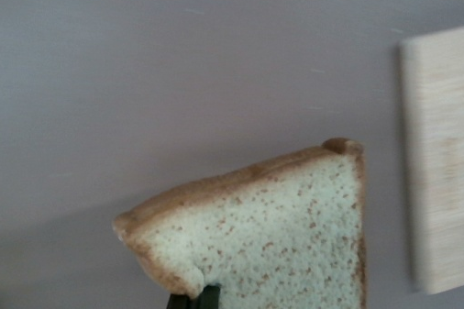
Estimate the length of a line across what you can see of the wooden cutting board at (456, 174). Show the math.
True span ≈ 23.7 cm
Edges: (456, 28), (456, 286)
Span in the image = 286 - 28 = 258 px
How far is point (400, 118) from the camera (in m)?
0.31
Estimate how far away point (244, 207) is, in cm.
15.7
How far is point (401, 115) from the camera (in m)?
0.31
